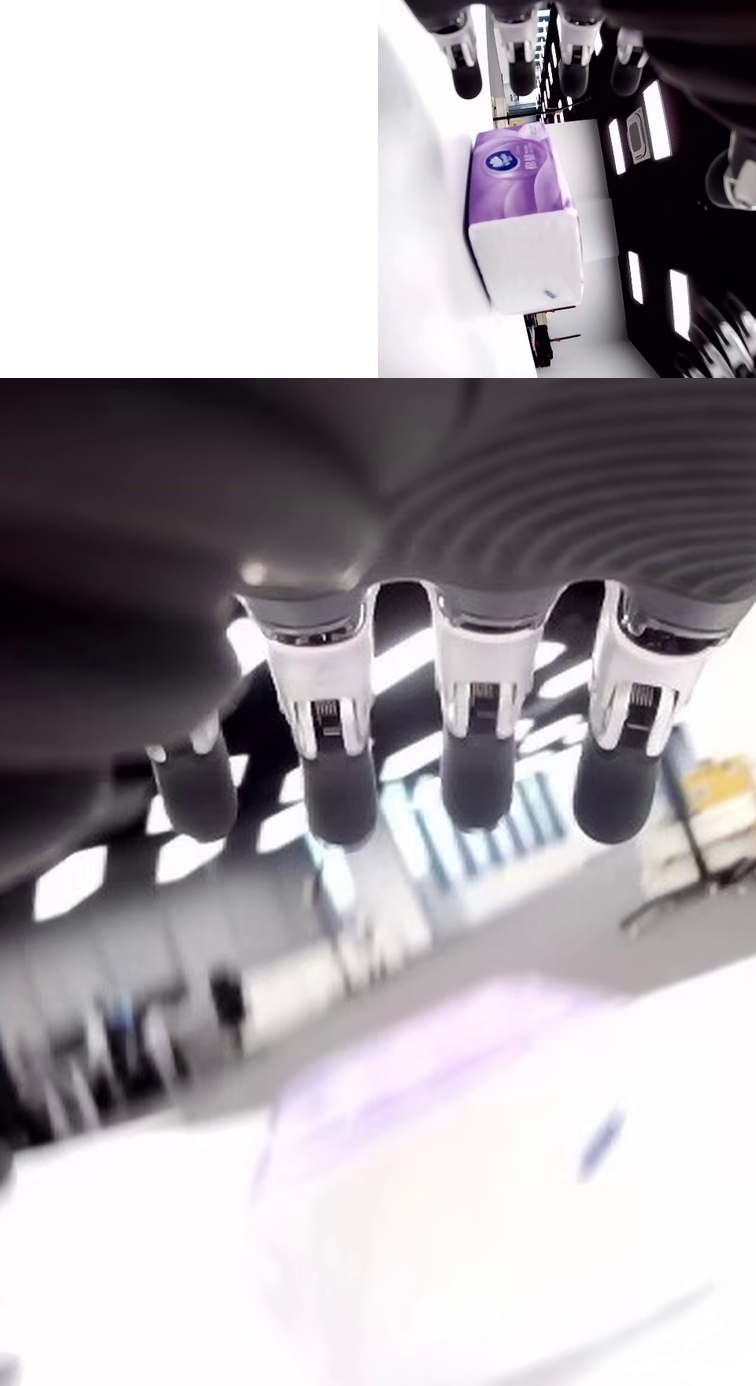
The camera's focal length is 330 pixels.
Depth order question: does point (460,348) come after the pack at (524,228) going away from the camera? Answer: No
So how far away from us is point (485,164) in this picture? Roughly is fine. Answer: Around 24 centimetres
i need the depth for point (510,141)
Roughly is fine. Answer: Around 26 centimetres
